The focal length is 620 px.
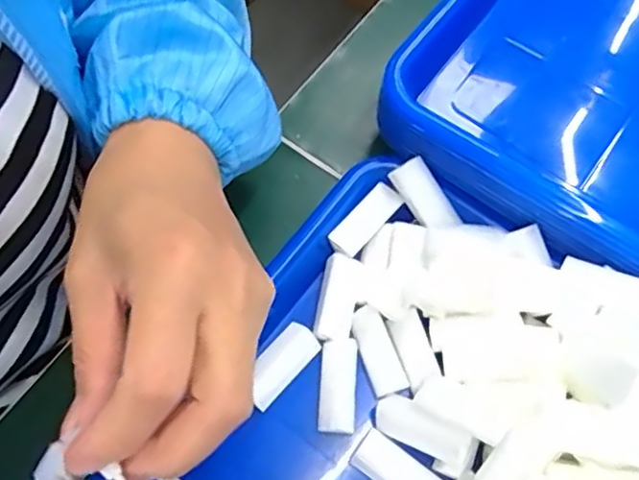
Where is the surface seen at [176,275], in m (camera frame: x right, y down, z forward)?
(-0.046, 0.011, 0.199)

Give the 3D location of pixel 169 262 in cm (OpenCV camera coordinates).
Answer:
(-4.9, 0.7, 20.2)

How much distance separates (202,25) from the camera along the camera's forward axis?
10.64 inches

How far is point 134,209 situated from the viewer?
21.8 centimetres

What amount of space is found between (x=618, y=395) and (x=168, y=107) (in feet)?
0.75

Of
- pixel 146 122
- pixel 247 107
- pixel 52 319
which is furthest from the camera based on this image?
pixel 52 319

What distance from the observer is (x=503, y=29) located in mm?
545

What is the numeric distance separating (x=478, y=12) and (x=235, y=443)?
43.1cm

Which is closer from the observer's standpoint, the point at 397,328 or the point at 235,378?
the point at 235,378

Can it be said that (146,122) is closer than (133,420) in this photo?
No

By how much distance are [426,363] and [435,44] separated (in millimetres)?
387

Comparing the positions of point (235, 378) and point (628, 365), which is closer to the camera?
point (235, 378)

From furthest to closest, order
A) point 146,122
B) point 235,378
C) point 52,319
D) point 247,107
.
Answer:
1. point 52,319
2. point 247,107
3. point 146,122
4. point 235,378

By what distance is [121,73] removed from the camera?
0.26 metres

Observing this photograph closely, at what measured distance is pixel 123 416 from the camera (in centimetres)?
18.8

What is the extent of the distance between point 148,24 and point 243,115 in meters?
0.06

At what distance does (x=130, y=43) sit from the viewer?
26.3 cm

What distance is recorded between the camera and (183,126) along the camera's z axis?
26.3 centimetres

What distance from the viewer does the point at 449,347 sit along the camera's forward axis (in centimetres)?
31.2

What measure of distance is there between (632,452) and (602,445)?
1.2cm

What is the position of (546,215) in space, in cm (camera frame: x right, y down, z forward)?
(11.5, -1.2, 31.4)

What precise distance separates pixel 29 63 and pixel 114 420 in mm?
128

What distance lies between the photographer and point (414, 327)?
321mm
